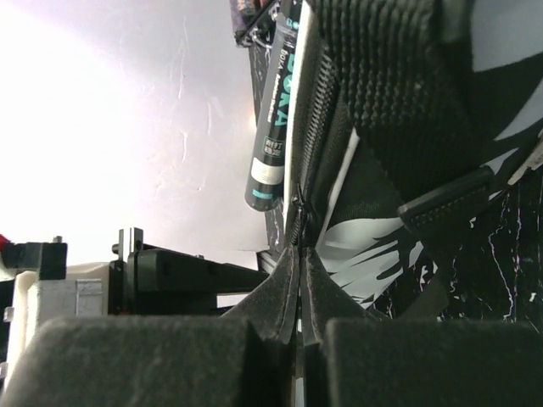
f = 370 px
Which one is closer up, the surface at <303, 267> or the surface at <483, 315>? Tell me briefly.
the surface at <303, 267>
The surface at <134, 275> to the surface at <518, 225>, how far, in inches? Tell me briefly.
Roughly 10.7 inches.
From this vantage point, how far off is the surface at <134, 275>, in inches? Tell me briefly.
7.8 inches or so.
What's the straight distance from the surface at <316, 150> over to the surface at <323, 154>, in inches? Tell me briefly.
About 0.1 inches.
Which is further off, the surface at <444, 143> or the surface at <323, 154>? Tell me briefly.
Farther: the surface at <323, 154>
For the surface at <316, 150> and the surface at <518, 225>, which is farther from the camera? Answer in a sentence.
The surface at <518, 225> sits farther back.
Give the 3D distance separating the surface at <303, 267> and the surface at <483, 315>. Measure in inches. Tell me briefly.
roughly 10.8 inches
